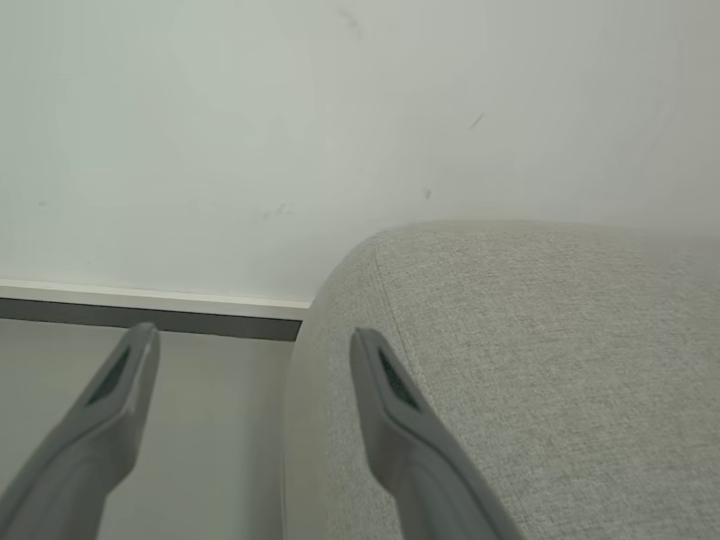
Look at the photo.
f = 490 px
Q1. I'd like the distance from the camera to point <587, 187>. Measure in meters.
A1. I'd say 0.667 meters.

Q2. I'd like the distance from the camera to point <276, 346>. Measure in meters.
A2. I'd say 0.720 meters.

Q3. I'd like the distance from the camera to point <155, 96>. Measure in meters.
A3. I'd say 0.516 meters.

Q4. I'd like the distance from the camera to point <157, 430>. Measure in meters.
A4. I'd say 0.546 meters.

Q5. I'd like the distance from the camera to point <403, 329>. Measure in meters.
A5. I'd say 0.285 meters.

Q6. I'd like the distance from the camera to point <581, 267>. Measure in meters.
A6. I'd say 0.320 meters.

